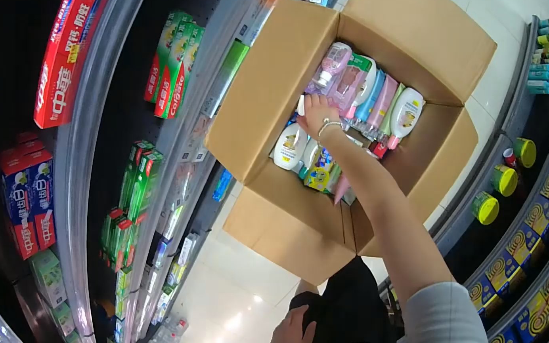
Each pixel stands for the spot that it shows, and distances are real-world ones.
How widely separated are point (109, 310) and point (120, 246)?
59.4cm

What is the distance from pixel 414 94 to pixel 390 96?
0.07 m

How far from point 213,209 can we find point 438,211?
4.094 ft

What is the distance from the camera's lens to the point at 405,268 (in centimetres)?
22.4

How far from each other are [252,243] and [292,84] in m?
0.37

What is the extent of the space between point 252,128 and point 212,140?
0.12 m

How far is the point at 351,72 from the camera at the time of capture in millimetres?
542

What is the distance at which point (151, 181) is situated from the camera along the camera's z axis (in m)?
0.54

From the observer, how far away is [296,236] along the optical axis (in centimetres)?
51.8

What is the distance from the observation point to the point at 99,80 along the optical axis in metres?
0.23

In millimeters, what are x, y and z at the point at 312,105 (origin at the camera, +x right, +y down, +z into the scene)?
(87, -148, 530)

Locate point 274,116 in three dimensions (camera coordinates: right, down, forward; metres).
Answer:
(0.000, -0.102, 0.447)

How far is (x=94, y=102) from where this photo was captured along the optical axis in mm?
237

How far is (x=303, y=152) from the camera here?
0.68 metres

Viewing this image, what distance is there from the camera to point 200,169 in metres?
0.86

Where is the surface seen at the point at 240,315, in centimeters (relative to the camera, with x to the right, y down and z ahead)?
(-77.5, 342.6, 505.4)

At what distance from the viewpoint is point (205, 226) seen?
4.335 ft

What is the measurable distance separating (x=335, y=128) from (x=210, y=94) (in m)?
0.37

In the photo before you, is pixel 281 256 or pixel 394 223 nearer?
pixel 394 223
